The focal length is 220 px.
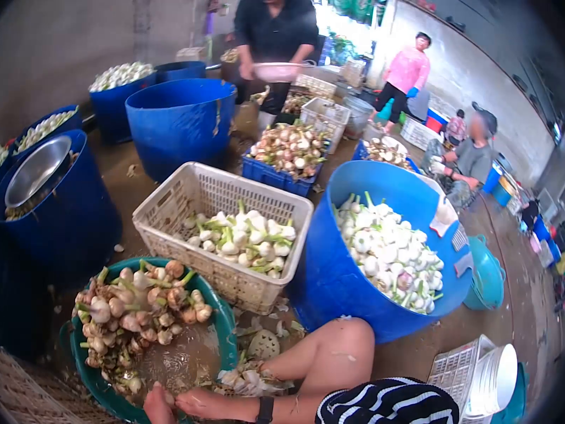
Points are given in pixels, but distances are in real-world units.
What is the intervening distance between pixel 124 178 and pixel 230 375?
121.1cm

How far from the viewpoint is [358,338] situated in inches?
15.60

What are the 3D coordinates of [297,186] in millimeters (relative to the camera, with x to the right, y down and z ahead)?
(69, -119, 1011)

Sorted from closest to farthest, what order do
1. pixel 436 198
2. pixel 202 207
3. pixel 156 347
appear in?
pixel 156 347
pixel 436 198
pixel 202 207

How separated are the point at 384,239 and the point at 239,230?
52.7cm

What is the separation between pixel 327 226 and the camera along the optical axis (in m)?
0.510

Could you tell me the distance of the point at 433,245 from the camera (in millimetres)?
787

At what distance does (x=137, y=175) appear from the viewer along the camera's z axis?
3.655 ft

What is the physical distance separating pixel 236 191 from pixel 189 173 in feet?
0.689

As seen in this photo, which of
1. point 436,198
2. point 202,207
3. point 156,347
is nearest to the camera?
point 156,347

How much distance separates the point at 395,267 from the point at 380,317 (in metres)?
0.182

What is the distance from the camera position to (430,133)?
8.686ft

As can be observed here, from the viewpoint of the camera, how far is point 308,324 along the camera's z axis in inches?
28.55

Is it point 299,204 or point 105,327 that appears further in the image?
point 299,204

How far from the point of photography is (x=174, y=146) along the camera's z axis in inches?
35.50

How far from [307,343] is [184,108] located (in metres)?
0.981

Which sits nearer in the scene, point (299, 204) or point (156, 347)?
point (156, 347)

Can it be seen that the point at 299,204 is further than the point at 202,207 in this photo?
No

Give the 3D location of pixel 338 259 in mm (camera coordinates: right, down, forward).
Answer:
(126, 105, 467)

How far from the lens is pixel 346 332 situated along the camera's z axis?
41.0 cm

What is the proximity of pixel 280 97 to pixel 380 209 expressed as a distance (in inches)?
39.50

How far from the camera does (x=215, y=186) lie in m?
0.844

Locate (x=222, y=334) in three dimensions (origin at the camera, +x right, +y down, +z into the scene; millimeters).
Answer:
(-167, 354, 538)
